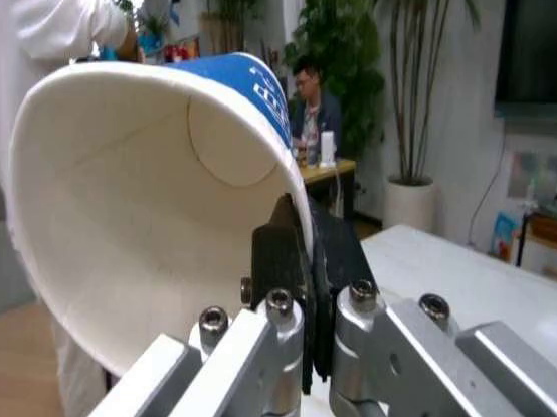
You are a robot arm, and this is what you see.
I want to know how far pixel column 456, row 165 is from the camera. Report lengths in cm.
Roughly 252 cm.
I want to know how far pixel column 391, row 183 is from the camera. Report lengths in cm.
Roughly 262 cm.
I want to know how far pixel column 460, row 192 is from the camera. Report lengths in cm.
Roughly 252 cm.
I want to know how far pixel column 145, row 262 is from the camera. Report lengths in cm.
Roughly 17 cm.
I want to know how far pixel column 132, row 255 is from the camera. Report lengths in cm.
Roughly 17 cm.
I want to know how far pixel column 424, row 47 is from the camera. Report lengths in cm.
Roughly 252 cm.
